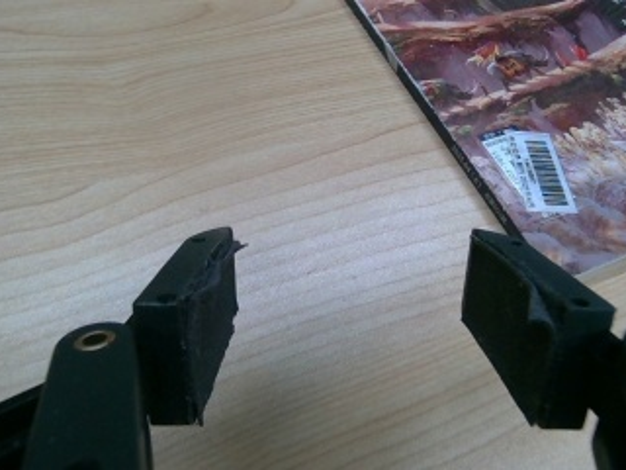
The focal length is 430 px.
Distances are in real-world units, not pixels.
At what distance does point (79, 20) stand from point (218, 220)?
12.5cm

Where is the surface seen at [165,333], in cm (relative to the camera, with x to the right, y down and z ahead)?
(-2.3, 1.5, 6.5)

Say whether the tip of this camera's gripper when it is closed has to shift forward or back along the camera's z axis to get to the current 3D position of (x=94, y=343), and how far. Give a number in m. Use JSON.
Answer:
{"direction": "back", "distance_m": 0.050}

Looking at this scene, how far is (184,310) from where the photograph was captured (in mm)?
66

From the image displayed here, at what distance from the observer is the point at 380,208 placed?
0.519 ft

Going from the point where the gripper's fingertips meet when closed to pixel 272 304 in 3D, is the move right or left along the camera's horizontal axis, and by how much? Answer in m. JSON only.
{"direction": "left", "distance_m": 0.021}

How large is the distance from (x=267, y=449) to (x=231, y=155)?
10.2cm

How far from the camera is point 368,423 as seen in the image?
12.0cm

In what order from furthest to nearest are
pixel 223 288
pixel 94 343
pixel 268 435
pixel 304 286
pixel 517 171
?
pixel 517 171, pixel 304 286, pixel 268 435, pixel 223 288, pixel 94 343

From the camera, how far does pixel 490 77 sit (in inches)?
7.64

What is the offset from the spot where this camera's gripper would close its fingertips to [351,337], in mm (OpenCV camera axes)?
(3, 24, 19)

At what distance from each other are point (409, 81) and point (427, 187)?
0.185 feet

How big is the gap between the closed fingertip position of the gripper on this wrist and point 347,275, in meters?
0.030

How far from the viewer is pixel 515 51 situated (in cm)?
20.5

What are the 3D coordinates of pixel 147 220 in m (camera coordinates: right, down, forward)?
(-0.057, -0.005, 0.145)

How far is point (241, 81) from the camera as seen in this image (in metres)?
0.183

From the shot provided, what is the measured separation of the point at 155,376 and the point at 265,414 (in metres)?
0.060

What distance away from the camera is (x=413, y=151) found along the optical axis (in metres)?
0.175

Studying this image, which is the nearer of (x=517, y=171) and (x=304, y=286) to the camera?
(x=304, y=286)

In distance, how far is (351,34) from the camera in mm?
208

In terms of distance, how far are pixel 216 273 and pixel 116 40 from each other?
15.9 cm

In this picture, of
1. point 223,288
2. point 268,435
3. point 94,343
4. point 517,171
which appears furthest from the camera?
point 517,171

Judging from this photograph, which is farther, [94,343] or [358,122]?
[358,122]

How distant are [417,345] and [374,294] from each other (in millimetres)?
21

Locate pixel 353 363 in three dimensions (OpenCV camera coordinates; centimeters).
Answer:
(1.2, 3.9, 12.8)

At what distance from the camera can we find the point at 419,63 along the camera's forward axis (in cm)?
19.5
